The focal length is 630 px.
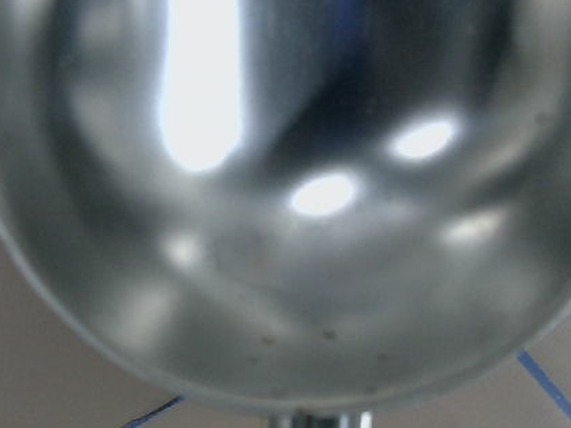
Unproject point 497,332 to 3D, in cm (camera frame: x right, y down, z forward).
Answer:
(3.5, 2.0, 10.7)

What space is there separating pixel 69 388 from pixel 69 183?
357mm

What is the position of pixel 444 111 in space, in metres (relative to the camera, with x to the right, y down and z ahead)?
(0.028, -0.018, 0.115)

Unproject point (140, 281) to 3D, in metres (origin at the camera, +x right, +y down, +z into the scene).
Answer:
(-0.024, 0.011, 0.106)

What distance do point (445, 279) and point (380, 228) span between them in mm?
14

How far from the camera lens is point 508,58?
11.5cm

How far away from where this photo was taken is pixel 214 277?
10.7 cm

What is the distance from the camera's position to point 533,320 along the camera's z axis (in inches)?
4.30

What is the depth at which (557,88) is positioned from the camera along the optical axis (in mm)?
114

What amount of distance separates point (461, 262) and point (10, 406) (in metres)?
0.401

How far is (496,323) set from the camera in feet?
0.354

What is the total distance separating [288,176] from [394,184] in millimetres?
18

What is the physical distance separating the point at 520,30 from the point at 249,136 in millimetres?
50

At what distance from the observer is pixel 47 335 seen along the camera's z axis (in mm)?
380

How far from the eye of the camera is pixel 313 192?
0.111 metres

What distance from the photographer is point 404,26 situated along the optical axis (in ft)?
0.372

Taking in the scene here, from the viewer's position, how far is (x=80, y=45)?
4.33 inches
